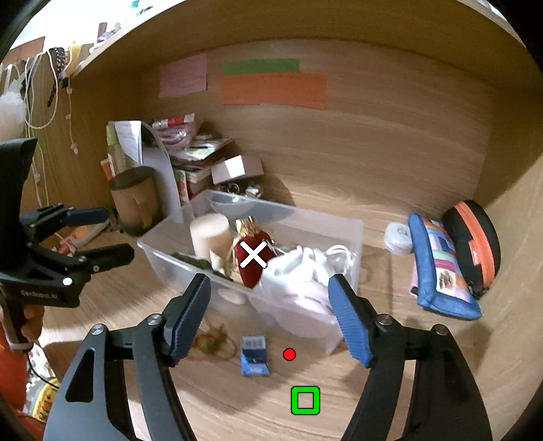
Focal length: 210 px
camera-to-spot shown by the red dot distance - 7.7 in
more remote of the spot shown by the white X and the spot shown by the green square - the spot shown by the white X
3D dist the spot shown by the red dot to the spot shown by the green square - 2.3 in
